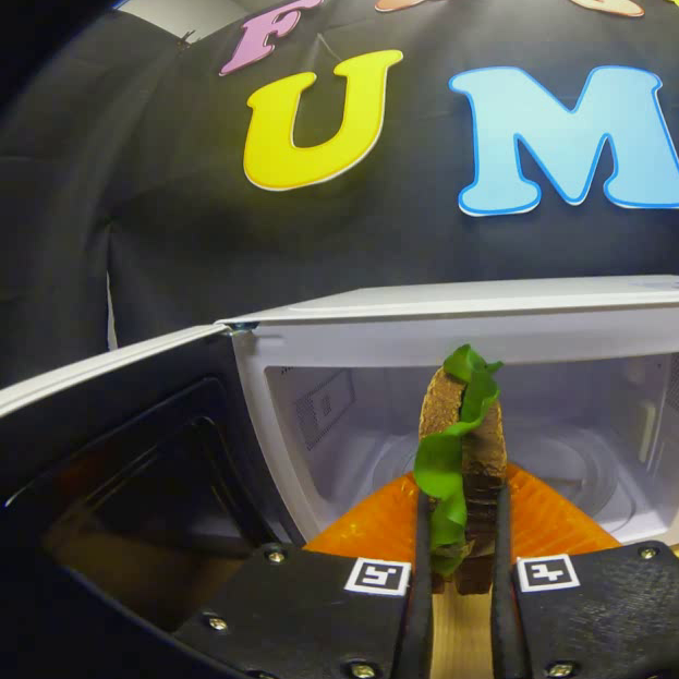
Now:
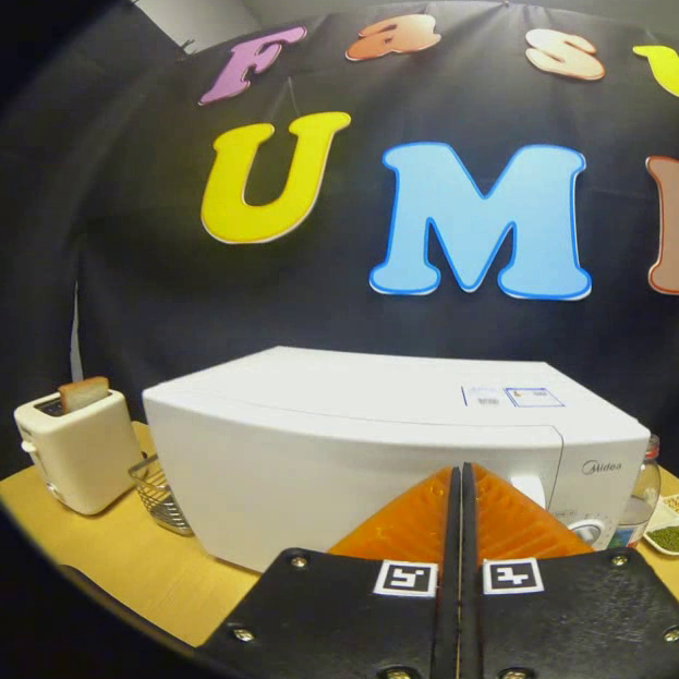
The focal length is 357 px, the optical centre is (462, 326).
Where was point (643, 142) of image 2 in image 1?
out of view
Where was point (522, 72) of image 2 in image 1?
[566, 10]
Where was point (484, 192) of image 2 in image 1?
[569, 107]
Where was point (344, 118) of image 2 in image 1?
[396, 54]
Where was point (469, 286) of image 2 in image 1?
[574, 198]
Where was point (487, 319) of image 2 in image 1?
[596, 237]
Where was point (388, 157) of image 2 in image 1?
[455, 83]
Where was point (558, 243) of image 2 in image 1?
[658, 152]
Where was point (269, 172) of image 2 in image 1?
[319, 114]
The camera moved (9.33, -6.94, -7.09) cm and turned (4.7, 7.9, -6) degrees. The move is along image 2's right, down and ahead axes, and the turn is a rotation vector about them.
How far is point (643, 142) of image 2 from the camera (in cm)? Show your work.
Same point in image 1: out of view, so can't triangulate
Depth by eye: about 53.1 cm
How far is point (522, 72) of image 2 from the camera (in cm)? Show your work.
Same point in image 1: (566, 10)
Lens distortion: too large to triangulate
Depth by eye: about 53.7 cm
